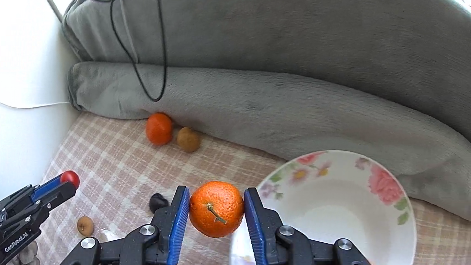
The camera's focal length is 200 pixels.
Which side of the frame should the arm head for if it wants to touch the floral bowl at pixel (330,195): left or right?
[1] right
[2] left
[1] right
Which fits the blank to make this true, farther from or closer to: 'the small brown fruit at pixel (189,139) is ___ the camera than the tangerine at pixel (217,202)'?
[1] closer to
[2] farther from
[2] farther from
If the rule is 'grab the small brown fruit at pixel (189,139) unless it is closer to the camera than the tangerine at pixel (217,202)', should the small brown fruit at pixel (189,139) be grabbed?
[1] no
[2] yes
[2] yes
